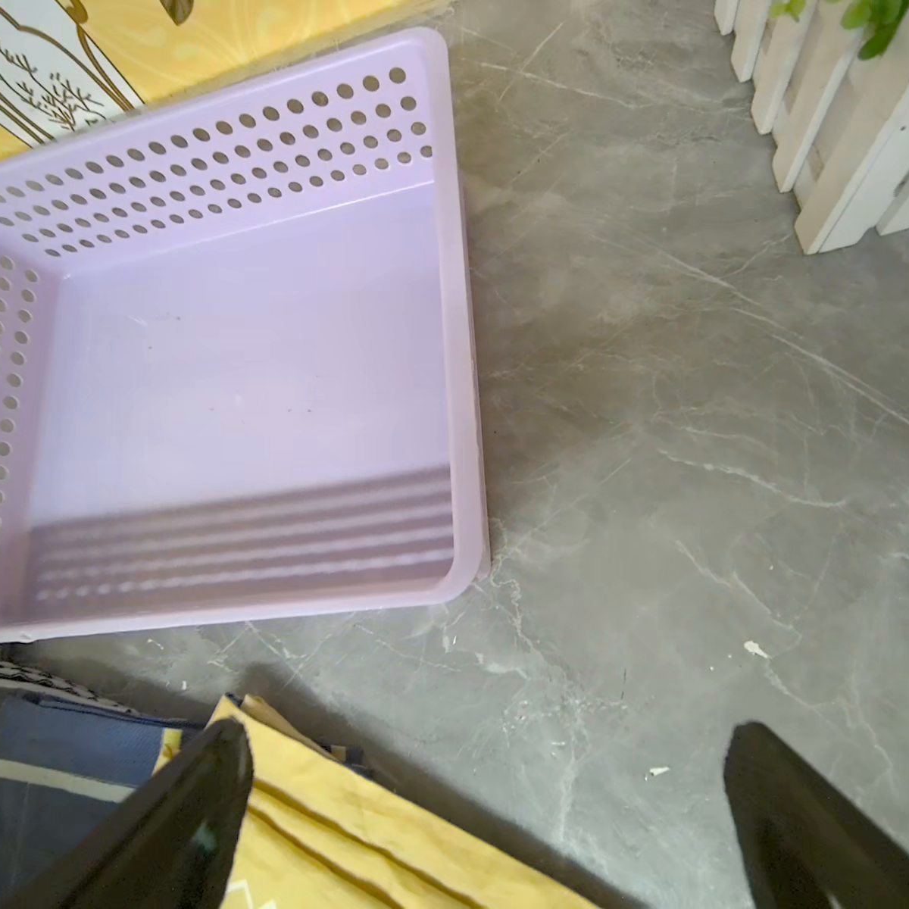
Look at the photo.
Quick one: gripper-relative move to the yellow cloth located at x=338, y=844, all three components in centimetres? Round it.
Answer: left by 6 cm, down by 17 cm and forward by 7 cm
is the lilac perforated basket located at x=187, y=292 on the gripper's right side
True or false?
Answer: false
Give the depth of the lilac perforated basket relative to the camera. Use centimetres. Round it.
Answer: roughly 35 cm
